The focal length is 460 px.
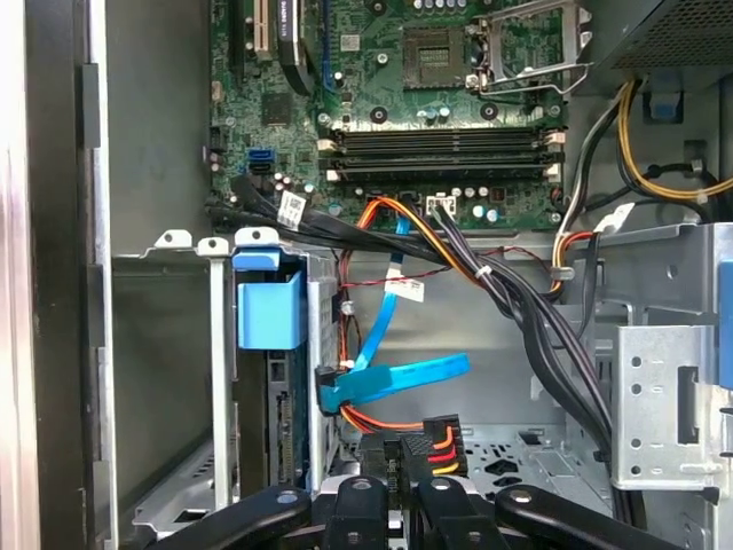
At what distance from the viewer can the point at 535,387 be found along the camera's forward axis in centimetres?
26.8

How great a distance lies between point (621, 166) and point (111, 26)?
283mm

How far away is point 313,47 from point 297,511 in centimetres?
25.7

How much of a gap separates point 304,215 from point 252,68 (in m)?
0.141

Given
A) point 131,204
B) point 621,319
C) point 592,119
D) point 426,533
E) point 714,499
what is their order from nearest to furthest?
point 426,533 < point 714,499 < point 131,204 < point 621,319 < point 592,119

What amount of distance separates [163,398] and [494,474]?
19.9cm

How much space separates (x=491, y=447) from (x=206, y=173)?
0.898 feet

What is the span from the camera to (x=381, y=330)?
265mm

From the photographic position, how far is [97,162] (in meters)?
0.171

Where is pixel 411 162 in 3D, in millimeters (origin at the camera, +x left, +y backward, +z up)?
(-32, -305, 79)

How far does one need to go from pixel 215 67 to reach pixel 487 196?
0.211m

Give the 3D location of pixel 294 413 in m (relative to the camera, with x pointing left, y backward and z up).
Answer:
(0.029, -0.190, -0.055)

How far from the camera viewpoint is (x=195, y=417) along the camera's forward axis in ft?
0.959

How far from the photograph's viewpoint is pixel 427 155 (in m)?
0.307

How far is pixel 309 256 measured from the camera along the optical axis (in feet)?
0.630

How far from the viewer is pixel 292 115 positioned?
0.317m

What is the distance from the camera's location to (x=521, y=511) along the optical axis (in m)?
0.105

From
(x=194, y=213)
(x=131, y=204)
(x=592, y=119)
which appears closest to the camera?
(x=131, y=204)

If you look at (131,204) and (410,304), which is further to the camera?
(410,304)

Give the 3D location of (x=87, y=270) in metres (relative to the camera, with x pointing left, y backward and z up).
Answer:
(0.104, -0.170, 0.004)

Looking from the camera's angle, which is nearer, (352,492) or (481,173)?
(352,492)

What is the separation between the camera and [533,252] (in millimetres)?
313
